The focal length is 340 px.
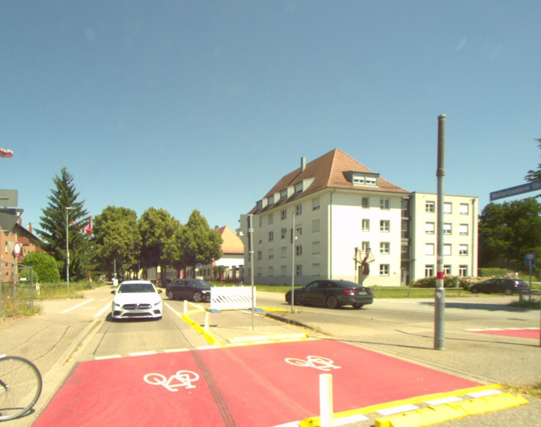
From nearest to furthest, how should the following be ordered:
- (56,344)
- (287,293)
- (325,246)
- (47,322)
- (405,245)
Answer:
(56,344) < (47,322) < (287,293) < (325,246) < (405,245)

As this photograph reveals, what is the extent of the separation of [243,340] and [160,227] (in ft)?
227

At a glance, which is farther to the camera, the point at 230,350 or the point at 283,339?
the point at 283,339

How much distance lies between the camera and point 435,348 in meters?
8.30

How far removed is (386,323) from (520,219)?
81.1m

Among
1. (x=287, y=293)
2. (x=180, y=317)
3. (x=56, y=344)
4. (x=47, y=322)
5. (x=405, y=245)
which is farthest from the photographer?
(x=405, y=245)

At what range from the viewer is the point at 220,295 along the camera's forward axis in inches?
574

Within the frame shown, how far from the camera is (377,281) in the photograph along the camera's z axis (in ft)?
147

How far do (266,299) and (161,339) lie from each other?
58.5 feet

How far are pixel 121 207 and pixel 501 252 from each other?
77.8m

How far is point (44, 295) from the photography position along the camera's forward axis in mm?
22441

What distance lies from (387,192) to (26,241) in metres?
48.9

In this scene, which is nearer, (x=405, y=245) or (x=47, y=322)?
(x=47, y=322)

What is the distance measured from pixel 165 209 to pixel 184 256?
23.9 meters

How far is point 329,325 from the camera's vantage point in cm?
1060

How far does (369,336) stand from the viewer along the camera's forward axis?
31.0 feet

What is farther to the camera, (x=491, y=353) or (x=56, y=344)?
(x=491, y=353)

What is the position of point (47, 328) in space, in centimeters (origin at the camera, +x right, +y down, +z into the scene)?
(-661, 329, 857)

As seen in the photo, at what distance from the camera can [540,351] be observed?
8.56 metres

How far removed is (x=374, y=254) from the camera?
45130mm

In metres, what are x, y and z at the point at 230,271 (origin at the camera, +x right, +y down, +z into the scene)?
(-8.25, 11.69, 69.70)

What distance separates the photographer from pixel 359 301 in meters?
15.7

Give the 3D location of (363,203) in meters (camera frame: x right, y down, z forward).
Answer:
(10.32, -0.81, 45.37)
